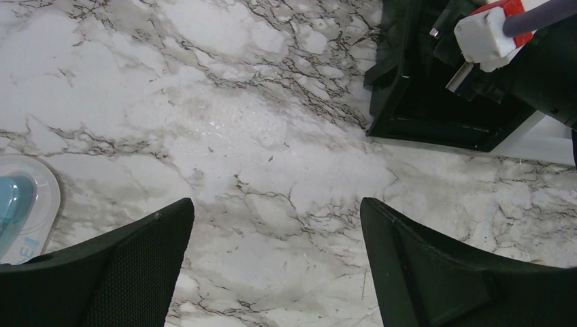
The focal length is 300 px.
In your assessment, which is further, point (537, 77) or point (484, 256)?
point (537, 77)

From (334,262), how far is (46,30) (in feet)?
1.081

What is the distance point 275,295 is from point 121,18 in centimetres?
28.8

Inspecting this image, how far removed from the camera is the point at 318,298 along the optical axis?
0.950 feet

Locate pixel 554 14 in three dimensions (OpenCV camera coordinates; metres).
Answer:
(0.104, -0.060, 0.116)

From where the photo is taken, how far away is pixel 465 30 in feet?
0.467

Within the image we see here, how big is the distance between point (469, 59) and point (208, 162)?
0.213 m

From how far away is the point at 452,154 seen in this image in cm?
30.0

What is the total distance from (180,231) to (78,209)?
0.621 feet

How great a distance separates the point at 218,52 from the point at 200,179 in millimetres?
116

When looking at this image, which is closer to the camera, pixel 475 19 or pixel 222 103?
pixel 475 19

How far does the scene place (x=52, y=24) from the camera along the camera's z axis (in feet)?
0.816

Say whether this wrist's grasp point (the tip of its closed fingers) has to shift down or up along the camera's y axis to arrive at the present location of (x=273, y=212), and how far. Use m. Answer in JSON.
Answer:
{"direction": "down", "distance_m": 0.024}

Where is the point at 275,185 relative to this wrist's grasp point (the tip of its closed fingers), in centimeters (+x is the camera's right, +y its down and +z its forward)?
(-0.7, -0.1, 13.0)

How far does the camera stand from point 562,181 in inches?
12.53

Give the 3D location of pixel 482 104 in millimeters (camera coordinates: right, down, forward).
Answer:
(161, -53, 247)

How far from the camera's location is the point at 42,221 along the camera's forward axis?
0.824 feet

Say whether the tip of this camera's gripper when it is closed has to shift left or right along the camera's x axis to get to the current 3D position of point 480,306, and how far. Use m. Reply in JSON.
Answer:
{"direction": "right", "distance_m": 0.045}

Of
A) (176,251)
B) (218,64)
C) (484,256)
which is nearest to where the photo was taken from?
(484,256)

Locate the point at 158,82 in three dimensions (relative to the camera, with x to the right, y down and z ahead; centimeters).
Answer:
(-11.8, -7.5, 26.2)

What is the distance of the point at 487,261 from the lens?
0.220 ft

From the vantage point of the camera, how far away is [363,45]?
0.284 m

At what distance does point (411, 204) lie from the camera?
0.975 ft

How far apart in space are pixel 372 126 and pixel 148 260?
218mm

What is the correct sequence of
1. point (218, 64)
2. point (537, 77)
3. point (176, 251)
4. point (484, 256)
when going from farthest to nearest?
point (218, 64), point (537, 77), point (176, 251), point (484, 256)

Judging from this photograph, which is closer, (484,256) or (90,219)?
(484,256)

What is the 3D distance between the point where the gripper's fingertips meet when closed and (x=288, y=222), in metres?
0.138
